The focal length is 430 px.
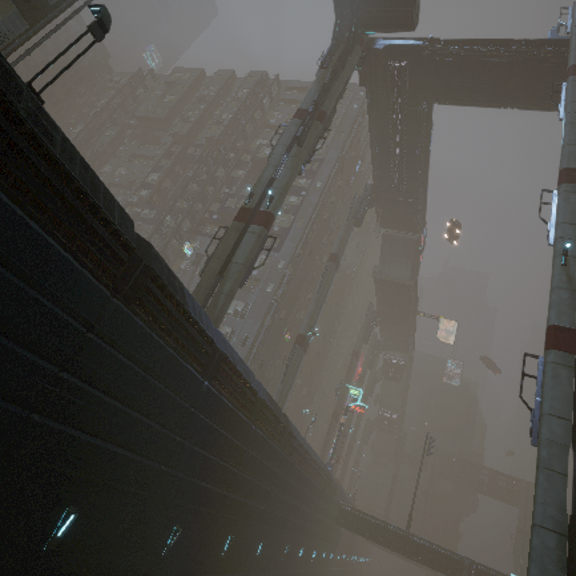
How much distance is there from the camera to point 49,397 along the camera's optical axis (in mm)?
9347

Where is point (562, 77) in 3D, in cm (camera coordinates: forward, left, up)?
(2889, -1980, 1520)

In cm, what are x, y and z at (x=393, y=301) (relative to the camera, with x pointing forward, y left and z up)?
(6084, -1499, -162)

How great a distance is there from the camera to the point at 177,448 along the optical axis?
1453 centimetres

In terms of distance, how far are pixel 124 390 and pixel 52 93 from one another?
7252 cm

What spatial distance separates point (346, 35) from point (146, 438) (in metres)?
31.6

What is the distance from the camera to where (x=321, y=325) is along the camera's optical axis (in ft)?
225

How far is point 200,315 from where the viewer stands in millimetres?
15205

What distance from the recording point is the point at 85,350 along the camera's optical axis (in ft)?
32.2

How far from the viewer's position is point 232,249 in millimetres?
22559

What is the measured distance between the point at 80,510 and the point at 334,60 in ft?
99.5

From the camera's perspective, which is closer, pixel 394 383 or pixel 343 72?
pixel 343 72

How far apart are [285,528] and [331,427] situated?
97.5 ft

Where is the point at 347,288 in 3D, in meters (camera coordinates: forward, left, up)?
(71.29, -10.05, 0.31)

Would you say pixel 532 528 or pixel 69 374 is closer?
pixel 69 374

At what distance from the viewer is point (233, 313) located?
44.1 m

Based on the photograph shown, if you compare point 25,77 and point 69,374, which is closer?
point 69,374

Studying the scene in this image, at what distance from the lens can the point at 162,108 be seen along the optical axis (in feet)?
210

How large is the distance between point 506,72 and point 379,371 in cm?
5996

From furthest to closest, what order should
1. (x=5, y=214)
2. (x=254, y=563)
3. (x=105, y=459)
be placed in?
(x=254, y=563)
(x=105, y=459)
(x=5, y=214)

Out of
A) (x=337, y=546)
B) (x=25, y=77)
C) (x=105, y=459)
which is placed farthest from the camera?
(x=25, y=77)

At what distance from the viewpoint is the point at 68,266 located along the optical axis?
346 inches

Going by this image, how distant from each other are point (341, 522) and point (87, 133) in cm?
6336
